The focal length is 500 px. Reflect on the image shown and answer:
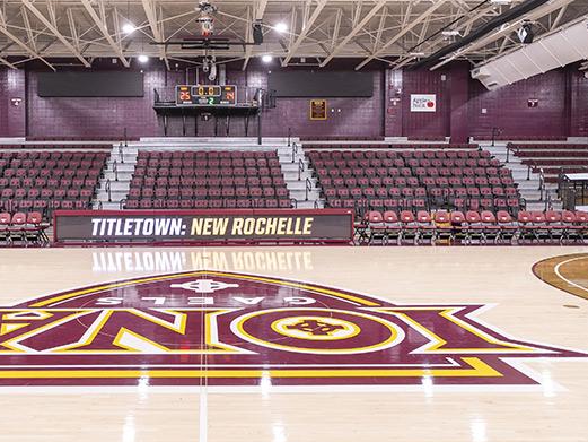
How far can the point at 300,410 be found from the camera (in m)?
3.99

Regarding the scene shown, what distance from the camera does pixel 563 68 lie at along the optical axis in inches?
937

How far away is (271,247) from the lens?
41.3ft

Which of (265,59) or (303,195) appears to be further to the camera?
(265,59)

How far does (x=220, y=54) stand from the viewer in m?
19.9

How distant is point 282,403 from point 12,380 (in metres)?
2.35

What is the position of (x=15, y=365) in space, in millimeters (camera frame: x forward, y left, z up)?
(4448, 2625, -1368)

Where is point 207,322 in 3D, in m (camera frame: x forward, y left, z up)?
(6.06, 1.07, -1.22)

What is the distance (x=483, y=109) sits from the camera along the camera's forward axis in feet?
77.0

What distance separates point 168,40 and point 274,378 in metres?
16.9

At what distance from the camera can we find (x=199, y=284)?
8097 millimetres

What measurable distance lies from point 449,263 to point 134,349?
7516 millimetres

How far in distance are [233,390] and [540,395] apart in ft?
8.22

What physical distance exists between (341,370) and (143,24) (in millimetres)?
15920

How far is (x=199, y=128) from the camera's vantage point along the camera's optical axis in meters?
21.3

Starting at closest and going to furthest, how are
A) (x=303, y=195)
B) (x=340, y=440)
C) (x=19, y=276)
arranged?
(x=340, y=440)
(x=19, y=276)
(x=303, y=195)

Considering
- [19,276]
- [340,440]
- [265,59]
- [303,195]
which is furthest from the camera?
[265,59]

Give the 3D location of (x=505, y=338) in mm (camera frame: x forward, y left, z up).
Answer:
(6069, -2250, -1269)

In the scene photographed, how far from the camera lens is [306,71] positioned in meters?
21.9

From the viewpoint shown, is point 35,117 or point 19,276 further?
point 35,117

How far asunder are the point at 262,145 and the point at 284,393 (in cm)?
1731

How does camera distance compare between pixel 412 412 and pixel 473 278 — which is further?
pixel 473 278

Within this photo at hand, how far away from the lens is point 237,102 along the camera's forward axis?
67.3ft
